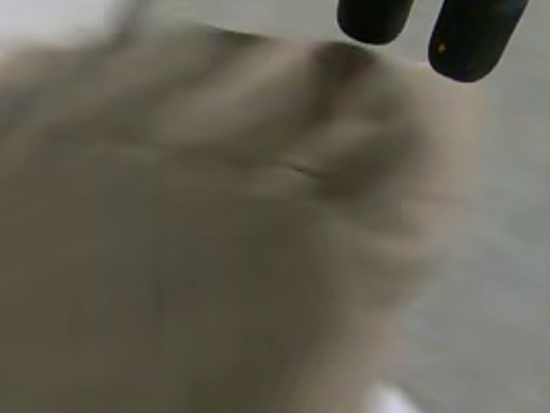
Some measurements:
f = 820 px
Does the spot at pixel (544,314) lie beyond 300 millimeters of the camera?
yep
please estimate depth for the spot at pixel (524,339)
64.2 centimeters or so.
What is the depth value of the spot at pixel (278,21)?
Estimated at 83.5 centimeters.
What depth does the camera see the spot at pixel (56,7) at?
The spot at pixel (56,7) sits about 83.6 centimeters away.
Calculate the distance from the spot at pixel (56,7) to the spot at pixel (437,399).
About 53.2 centimeters apart.
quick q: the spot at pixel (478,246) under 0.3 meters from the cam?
nope
